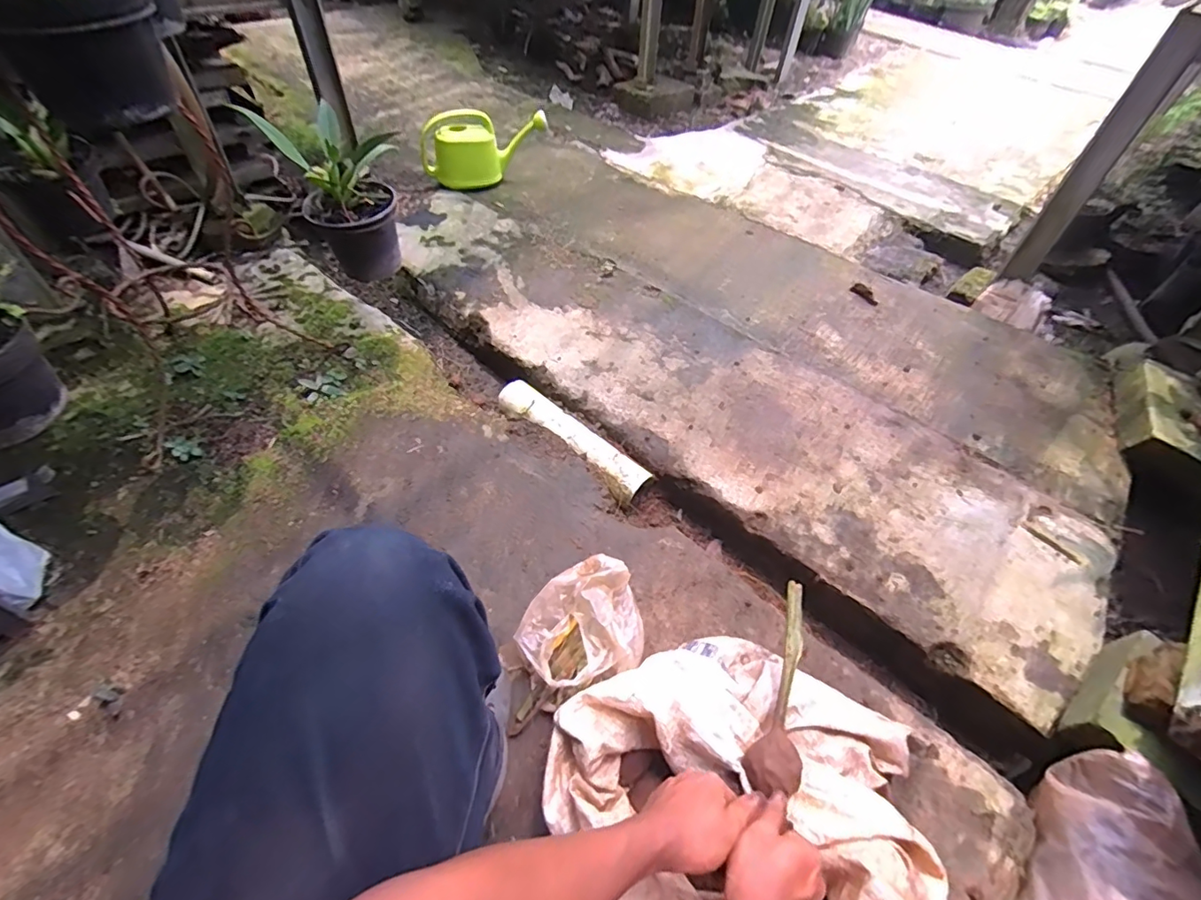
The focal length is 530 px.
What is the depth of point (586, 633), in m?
0.725
